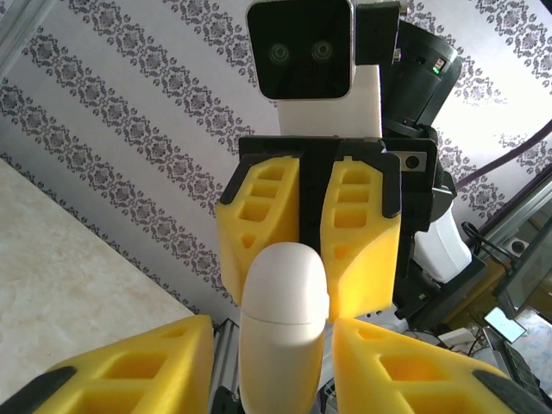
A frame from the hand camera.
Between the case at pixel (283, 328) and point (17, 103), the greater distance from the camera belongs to point (17, 103).
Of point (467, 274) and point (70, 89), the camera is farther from point (70, 89).
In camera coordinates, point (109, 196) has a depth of 29.7 inches.
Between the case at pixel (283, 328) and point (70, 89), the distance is 31.6 inches.
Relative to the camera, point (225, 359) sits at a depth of 27.1 inches.
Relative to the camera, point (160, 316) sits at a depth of 25.4 inches.
